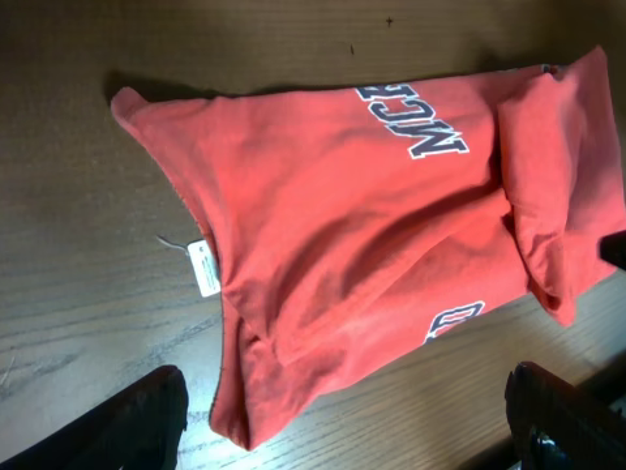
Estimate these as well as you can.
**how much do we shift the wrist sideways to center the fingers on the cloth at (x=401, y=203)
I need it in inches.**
1.4 inches to the right, approximately.

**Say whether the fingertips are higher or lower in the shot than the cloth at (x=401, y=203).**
The fingertips are lower in the shot.

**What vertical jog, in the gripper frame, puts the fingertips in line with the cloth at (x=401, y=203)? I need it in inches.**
Shift 1.3 inches down.

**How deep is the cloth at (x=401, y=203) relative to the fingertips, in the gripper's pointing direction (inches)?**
Approx. 7.7 inches.

